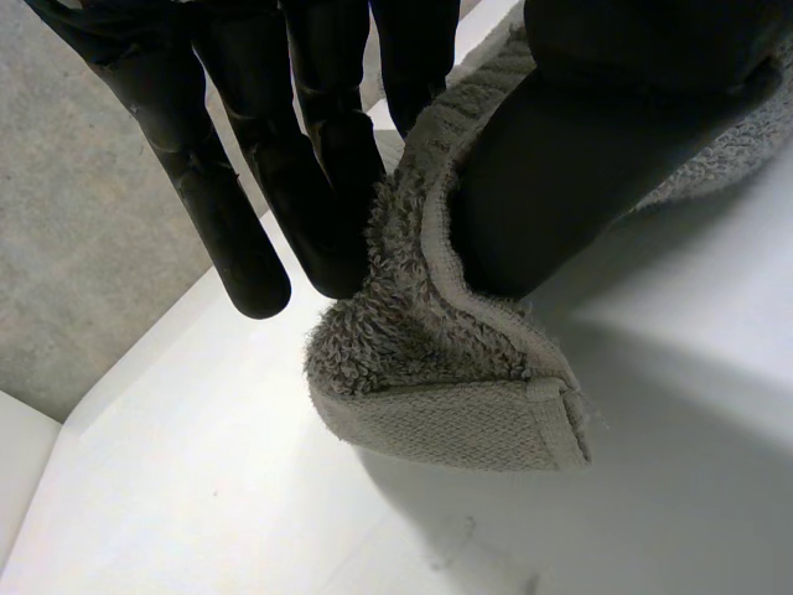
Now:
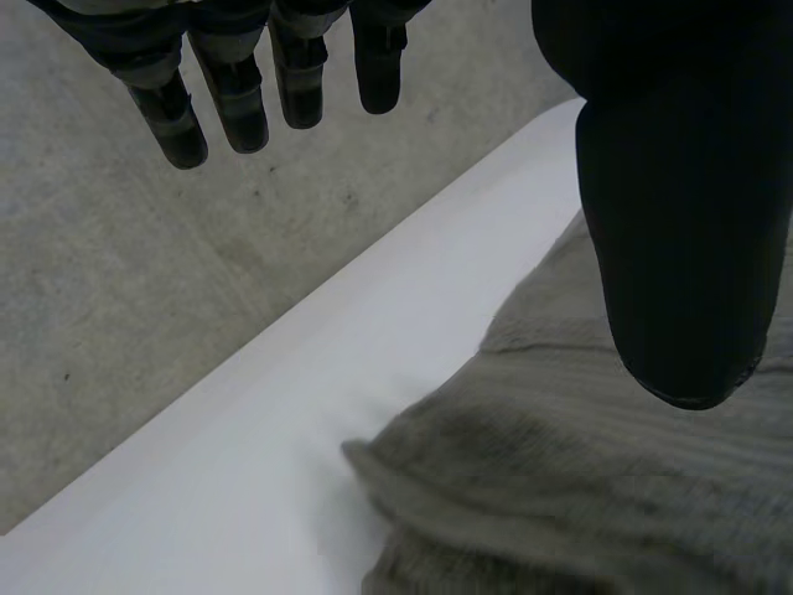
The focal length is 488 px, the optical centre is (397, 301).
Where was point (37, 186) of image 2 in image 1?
out of view
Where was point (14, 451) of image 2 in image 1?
[171, 228]
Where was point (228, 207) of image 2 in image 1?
out of view
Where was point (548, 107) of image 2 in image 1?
out of view
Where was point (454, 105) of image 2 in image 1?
out of view
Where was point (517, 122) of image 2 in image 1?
out of view
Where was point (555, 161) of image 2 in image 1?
out of view
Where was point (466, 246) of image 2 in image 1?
out of view
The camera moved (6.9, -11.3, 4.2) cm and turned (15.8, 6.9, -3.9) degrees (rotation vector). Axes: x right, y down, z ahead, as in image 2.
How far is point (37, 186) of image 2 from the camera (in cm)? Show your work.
Match in image 1: out of view, so can't triangulate
Depth by eye ≈ 52.6 cm
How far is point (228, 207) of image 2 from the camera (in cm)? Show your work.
Match in image 1: out of view, so can't triangulate
Depth by eye ≈ 62.9 cm
